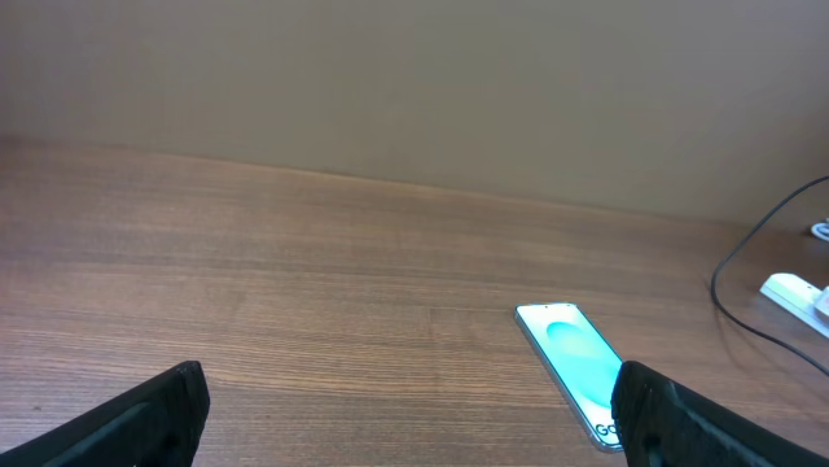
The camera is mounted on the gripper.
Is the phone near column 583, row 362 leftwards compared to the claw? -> no
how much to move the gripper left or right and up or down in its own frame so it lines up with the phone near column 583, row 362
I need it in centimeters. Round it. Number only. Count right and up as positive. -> (14, -18)
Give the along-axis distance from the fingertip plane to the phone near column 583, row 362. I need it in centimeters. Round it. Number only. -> 20
